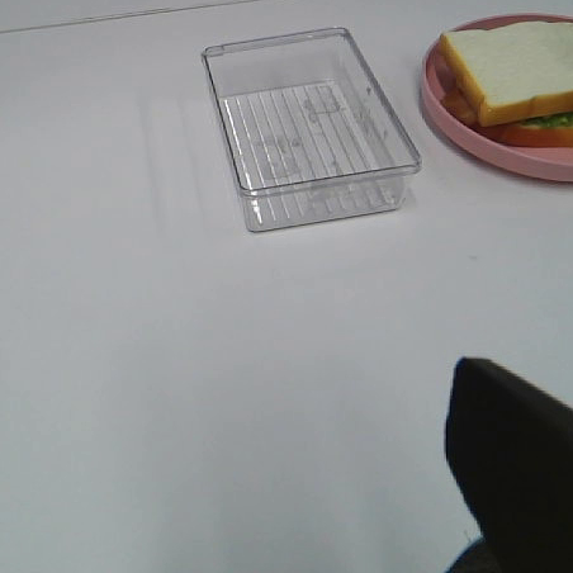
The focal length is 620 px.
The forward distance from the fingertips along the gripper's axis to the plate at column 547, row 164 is 35.9 cm.
